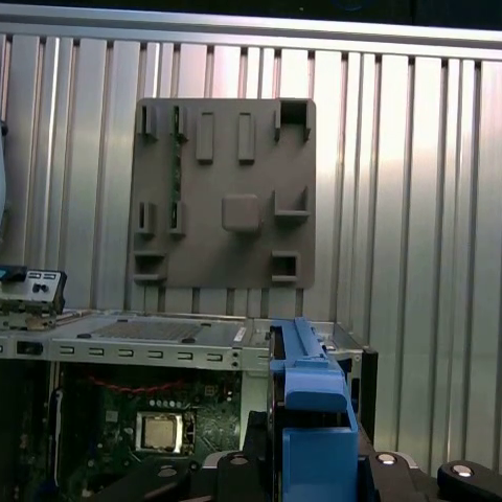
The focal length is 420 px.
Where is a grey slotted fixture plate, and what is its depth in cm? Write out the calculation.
Pixel: (223, 172)
Edge pixels: (222, 287), (224, 99)
Apparent size = √((224 − 222)² + (287 − 99)²) = 188 px
Actual size ≈ 21.4 cm
Depth = focal length × actual size ÷ apparent size = 420 × 21.4 ÷ 188 = 47.8 cm
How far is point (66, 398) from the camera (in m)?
0.393
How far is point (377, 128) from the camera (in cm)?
48.6
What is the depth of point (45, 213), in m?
0.475
